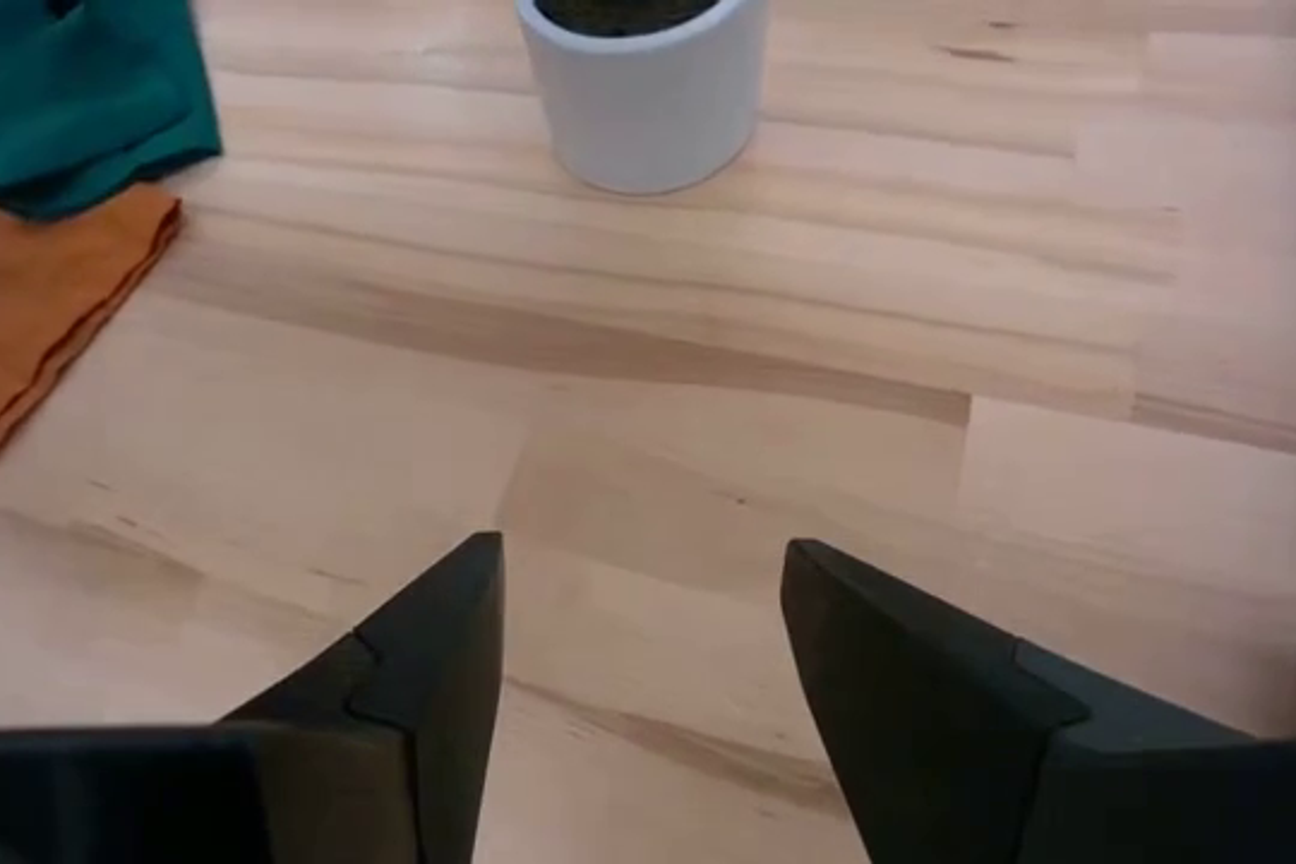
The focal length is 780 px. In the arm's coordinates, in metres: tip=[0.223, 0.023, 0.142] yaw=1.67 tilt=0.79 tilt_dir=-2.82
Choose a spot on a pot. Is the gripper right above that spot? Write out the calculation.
Pot: pixel (644, 87)
Spot straight below the gripper: (701, 685)
Gap right in the image ≈ -0.003 m
Gap up in the image ≈ 0.205 m
Image right, in the arm's axes = (cos(yaw), sin(yaw)) = (cos(1.67), sin(1.67)) = (-0.099, 0.995)
Image up, in the arm's axes = (-sin(yaw), cos(yaw)) = (-0.995, -0.099)
Move = gap right × image right + gap up × image up = -0.003 × (-0.099, 0.995) + 0.205 × (-0.995, -0.099) = (-0.204, -0.023) m
New position = tip + move = (0.223, 0.023) + (-0.204, -0.023) = (0.019, 0.000) m
Length of the move = √((-0.204)² + (-0.023)²) = 0.205 m
Lined up (within 0.02 m)? 0.205 ≥ 0.02, so no
